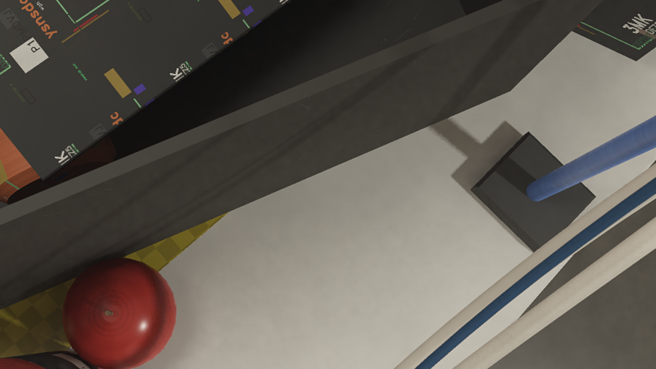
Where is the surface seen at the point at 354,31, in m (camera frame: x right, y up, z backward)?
(0.017, 0.099, -0.580)

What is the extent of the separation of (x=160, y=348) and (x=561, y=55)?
31.8cm

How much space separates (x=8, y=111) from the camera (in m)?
0.469

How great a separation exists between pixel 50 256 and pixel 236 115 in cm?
15.4

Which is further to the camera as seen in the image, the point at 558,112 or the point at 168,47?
the point at 558,112

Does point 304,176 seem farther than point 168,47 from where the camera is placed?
Yes

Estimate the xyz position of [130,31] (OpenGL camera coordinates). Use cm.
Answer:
(-10.8, 8.4, -48.9)

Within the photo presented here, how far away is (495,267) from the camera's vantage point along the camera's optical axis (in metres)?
0.565

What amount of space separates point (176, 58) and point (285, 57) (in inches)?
3.87

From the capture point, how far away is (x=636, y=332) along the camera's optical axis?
4.638ft

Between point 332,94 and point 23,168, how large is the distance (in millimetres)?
206

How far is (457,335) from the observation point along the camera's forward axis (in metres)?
0.369

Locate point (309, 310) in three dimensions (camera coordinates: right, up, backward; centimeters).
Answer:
(-1.2, -7.8, -55.4)

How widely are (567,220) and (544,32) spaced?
0.536ft

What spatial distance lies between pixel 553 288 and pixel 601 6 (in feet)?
3.067

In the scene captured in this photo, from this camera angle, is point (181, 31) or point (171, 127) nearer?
point (181, 31)

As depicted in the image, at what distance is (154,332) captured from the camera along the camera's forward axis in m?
0.497

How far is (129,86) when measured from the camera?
487 mm

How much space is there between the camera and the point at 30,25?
0.475m

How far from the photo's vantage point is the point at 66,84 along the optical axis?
0.478m

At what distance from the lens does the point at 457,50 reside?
15.18 inches
